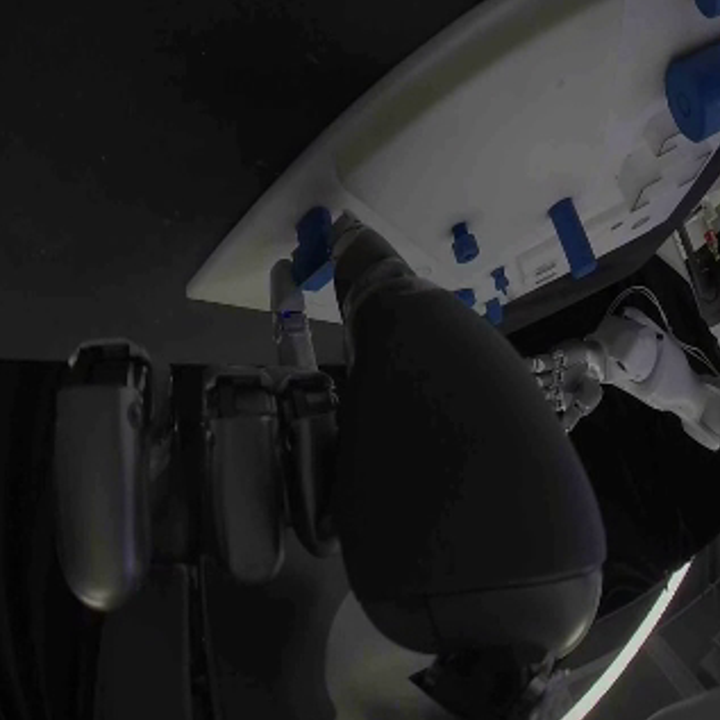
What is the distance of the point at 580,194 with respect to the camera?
145 mm

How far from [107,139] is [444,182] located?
127mm

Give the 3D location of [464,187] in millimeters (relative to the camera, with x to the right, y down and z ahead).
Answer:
(45, -59, 119)

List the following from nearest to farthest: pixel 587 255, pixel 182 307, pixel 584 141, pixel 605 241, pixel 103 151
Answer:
pixel 103 151, pixel 584 141, pixel 587 255, pixel 182 307, pixel 605 241

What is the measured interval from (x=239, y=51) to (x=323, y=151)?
43 mm

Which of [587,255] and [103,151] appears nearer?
[103,151]

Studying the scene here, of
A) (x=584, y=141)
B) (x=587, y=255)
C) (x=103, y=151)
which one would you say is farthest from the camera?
(x=587, y=255)

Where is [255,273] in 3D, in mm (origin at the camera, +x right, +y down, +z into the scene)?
(-59, -39, 164)

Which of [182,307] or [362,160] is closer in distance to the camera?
[362,160]

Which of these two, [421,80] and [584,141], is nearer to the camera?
[421,80]

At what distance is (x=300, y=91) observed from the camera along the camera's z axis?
84 mm

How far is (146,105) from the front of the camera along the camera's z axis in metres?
0.068

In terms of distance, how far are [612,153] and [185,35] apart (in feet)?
0.735

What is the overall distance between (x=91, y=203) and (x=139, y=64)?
5.8 centimetres

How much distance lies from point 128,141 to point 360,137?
0.269 ft

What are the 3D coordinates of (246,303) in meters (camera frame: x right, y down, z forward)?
(-0.075, -0.029, 0.192)

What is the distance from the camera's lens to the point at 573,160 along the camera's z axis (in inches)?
4.47

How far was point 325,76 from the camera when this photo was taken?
0.268 ft

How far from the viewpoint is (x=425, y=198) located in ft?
0.395

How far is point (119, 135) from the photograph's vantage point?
0.071m

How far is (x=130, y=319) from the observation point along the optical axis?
17.1 cm

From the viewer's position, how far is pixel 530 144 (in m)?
0.100

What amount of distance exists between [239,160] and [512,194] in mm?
126
